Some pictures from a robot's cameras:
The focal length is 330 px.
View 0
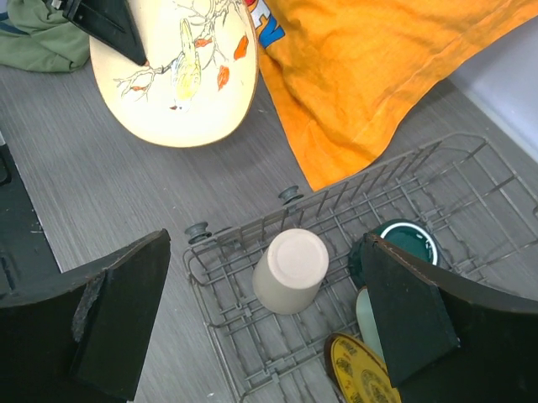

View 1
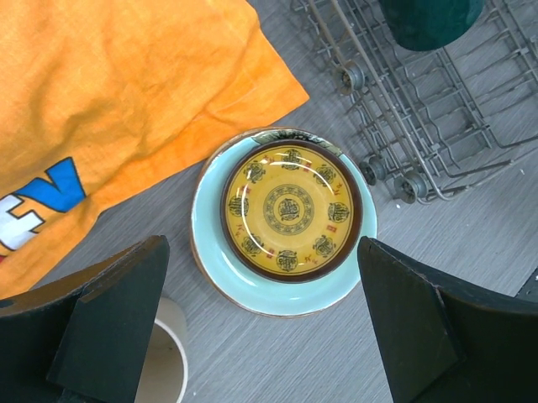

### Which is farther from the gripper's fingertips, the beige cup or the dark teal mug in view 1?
the dark teal mug

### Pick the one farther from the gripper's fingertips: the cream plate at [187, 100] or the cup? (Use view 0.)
the cream plate

